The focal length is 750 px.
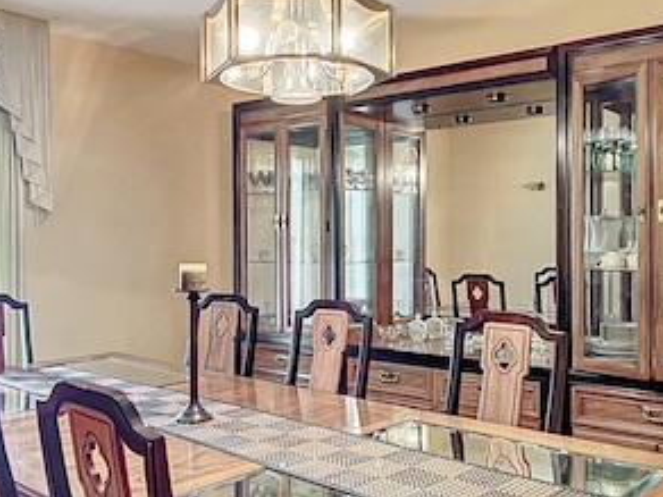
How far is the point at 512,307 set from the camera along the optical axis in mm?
3657

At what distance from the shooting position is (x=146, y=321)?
189 inches

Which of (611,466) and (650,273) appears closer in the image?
(611,466)

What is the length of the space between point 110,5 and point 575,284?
105 inches

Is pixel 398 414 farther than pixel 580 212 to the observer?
No

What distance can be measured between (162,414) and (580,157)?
1.97 m

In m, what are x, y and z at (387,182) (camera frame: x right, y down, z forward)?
(0.30, -0.36, 4.05)

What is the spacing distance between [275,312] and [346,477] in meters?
2.74

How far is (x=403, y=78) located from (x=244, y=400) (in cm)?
192

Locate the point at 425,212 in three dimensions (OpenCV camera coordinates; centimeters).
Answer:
(49, -19, 394)

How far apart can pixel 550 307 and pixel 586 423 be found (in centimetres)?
60

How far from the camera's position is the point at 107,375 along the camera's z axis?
121 inches

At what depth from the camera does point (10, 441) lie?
80.9 inches

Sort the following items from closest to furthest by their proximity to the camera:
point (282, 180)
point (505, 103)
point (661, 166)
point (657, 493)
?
point (657, 493), point (661, 166), point (505, 103), point (282, 180)

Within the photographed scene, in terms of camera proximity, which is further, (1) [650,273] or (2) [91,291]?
(2) [91,291]

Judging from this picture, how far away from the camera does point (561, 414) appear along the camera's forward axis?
2.43 meters

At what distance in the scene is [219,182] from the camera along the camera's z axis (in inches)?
202

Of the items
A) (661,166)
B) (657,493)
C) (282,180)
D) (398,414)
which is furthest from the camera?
(282,180)

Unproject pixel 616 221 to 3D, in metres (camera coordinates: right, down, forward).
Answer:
(1.17, -0.11, 3.11)

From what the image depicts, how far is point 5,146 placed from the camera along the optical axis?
3.99 m

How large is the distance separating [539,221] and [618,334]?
27.6 inches

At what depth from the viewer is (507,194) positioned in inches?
144

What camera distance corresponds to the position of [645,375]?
9.55 ft
